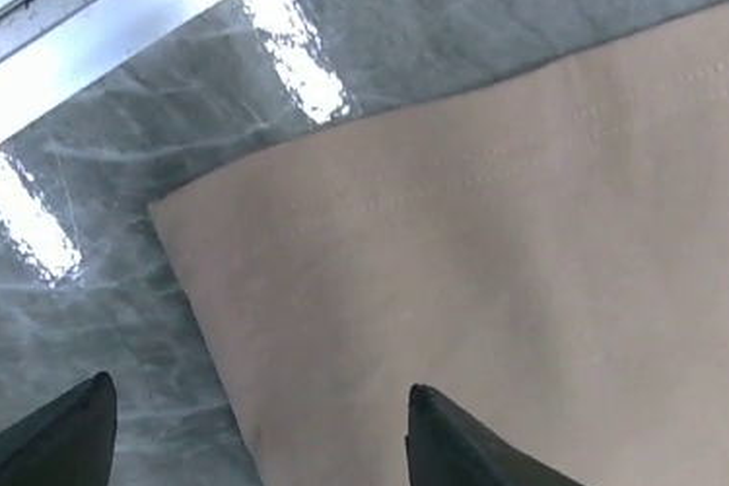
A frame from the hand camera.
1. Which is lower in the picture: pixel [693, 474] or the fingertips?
pixel [693, 474]
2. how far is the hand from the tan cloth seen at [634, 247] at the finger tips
12.3 centimeters
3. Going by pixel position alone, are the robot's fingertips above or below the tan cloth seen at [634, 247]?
below
